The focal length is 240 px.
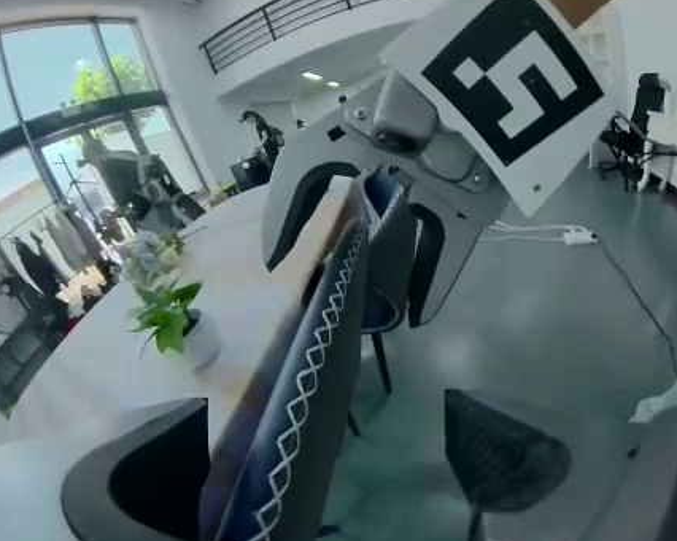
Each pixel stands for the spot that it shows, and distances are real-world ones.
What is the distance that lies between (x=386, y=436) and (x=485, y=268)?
1.075m

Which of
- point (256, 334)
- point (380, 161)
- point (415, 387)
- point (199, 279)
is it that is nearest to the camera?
point (380, 161)

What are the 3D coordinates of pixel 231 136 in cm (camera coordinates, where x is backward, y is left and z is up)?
(-462.6, 231.5, 298.5)

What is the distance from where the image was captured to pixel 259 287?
32.4 centimetres

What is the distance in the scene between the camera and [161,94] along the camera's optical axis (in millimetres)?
3180

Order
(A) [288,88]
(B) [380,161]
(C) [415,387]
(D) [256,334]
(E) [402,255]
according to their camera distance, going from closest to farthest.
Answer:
(B) [380,161]
(D) [256,334]
(E) [402,255]
(C) [415,387]
(A) [288,88]

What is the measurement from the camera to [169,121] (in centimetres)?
348.7

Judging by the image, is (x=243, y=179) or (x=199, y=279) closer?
(x=199, y=279)

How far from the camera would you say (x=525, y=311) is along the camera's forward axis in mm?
994

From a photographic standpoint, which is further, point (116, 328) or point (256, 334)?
point (116, 328)

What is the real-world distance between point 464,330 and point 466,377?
0.249 metres

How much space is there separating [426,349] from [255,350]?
977 mm

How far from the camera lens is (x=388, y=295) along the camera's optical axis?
54.0 cm

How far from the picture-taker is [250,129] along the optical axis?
5.174 m

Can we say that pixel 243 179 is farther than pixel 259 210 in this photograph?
Yes

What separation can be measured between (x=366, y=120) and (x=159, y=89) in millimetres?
5487

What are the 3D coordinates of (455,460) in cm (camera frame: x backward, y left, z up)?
(-8.9, -5.7, -8.9)

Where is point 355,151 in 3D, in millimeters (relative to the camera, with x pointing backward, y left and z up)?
(-125, -10, 65)

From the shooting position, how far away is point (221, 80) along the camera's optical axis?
4.053m

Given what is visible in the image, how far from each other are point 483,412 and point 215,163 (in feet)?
17.372

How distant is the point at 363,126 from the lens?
10.6 cm

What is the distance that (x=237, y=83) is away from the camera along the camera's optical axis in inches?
160.30

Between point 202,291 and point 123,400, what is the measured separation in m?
0.203
